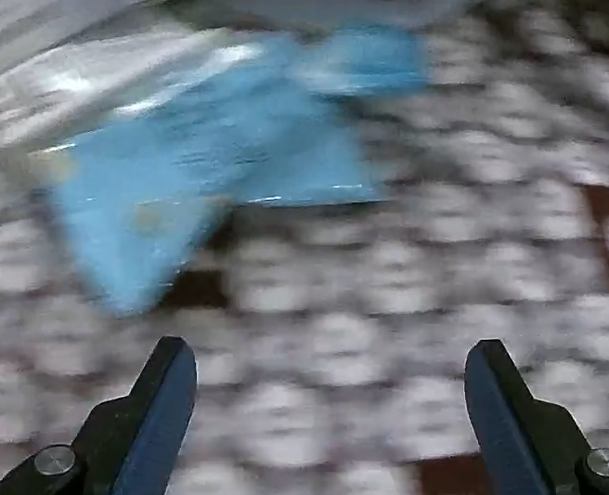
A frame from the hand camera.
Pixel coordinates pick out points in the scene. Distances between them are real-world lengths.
The direct distance between the spot at x=493, y=103 and the spot at x=388, y=19 works out to 6 cm.
From the viewpoint of this photo, the spot at x=259, y=39 is 23 cm away.
Measured from the camera, the spot at x=493, y=103 is 25 cm away.
